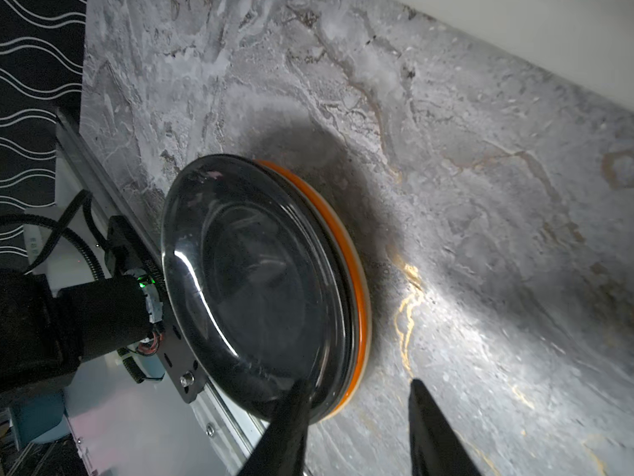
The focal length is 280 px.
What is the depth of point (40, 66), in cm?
34.8
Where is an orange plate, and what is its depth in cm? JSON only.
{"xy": [358, 295], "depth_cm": 13.3}
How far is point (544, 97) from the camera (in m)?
0.107
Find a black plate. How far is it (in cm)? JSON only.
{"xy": [252, 274], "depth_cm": 17.1}
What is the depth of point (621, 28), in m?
0.094
